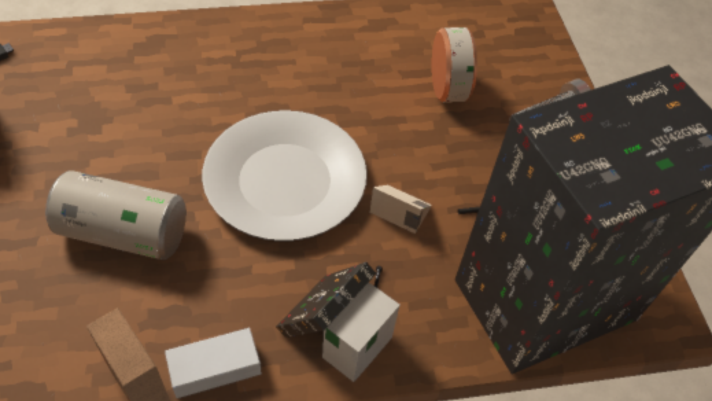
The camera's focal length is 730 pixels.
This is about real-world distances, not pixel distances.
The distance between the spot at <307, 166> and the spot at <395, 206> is 11.9 cm.
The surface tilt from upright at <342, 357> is 0 deg.
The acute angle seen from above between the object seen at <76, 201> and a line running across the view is 13 deg.
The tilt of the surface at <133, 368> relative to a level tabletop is 1 deg.
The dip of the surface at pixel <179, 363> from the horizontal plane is 0 deg.
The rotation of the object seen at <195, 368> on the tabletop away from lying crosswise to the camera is 19 deg.
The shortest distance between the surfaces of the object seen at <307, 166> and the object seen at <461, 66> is 12.0 cm.
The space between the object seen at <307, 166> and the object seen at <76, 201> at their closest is 2.8 cm.
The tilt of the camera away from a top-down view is 36 deg.
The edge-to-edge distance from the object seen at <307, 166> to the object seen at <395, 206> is 1.2 cm.
